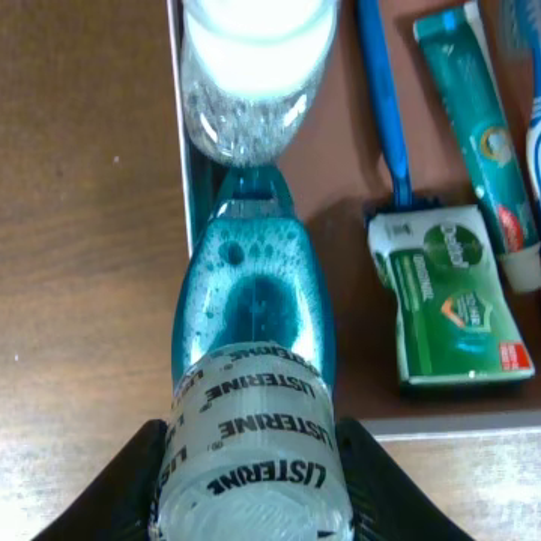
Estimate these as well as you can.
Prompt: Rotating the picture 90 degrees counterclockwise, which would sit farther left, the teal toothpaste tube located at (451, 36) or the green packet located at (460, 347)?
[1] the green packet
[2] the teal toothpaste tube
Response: 2

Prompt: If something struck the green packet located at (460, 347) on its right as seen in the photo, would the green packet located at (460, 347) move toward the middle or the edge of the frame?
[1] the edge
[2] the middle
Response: 2

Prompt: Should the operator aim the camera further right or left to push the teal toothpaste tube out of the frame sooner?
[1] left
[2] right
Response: 1

